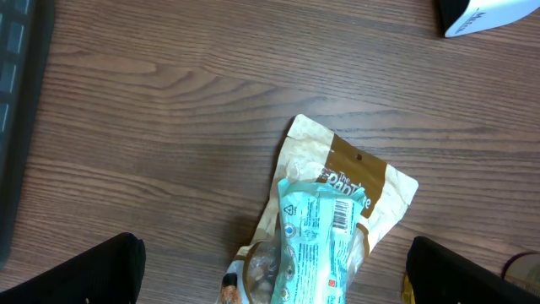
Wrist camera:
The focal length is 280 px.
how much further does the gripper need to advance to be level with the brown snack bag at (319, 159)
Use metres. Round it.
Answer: 0.16 m forward.
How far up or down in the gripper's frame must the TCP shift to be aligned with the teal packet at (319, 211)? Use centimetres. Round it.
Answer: Go 8 cm down.
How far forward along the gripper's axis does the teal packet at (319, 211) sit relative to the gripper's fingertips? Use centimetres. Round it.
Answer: Roughly 12 cm.
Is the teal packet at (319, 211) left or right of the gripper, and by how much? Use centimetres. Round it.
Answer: About 4 cm right.
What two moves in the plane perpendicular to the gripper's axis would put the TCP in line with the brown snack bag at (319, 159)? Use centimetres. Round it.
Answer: Go 5 cm right and 5 cm down.
